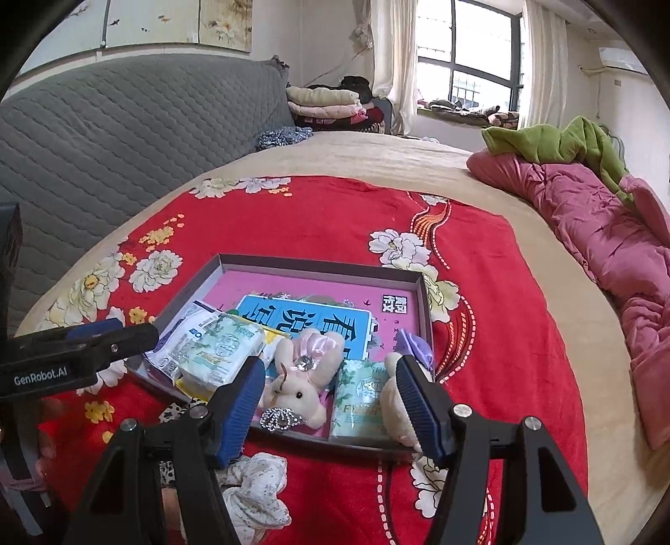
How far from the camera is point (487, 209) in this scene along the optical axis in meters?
0.580

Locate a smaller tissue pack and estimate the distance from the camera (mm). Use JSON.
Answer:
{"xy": [358, 402], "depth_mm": 185}

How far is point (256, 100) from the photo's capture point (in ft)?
3.480

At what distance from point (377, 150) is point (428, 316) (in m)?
1.037

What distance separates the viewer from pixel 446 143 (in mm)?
2164

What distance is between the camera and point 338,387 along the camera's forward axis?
20.3cm

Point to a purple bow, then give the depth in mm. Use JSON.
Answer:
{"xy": [416, 346], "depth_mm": 193}

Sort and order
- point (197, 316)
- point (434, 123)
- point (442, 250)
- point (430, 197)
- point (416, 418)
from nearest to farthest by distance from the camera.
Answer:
point (416, 418) → point (197, 316) → point (442, 250) → point (430, 197) → point (434, 123)

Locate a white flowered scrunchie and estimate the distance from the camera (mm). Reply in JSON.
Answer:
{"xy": [256, 486], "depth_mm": 104}

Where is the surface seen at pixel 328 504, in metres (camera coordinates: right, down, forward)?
(-0.003, 0.164, 0.150)

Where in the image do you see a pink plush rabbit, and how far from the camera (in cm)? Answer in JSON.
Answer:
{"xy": [303, 377], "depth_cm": 20.3}

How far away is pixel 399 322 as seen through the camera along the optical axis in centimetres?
29.2

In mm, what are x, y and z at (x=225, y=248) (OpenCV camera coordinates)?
(-185, -77, 413)

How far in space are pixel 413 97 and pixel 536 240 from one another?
2207mm

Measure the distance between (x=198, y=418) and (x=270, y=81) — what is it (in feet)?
5.750

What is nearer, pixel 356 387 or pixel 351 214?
pixel 356 387

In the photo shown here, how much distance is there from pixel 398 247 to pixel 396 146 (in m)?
1.008

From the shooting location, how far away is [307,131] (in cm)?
131.6

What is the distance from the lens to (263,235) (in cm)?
44.2

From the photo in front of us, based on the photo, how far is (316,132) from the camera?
1.474m

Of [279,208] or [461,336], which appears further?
[279,208]
